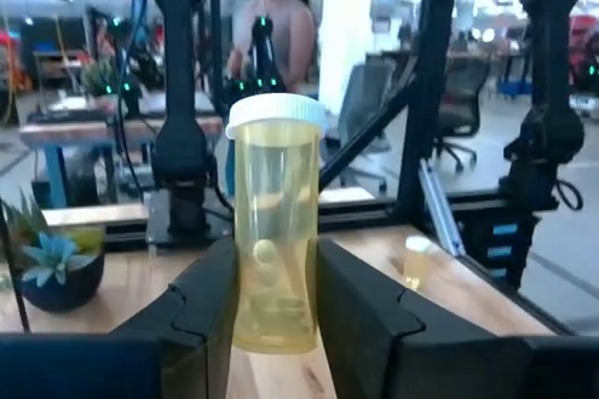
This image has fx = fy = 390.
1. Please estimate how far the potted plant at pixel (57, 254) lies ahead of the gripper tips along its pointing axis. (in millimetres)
Approximately 263 mm
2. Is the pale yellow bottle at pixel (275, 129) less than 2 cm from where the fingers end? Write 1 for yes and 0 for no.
0
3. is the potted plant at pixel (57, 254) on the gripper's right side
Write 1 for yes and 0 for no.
0
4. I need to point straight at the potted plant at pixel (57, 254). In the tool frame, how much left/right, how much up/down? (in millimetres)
Left 207 mm, then down 148 mm
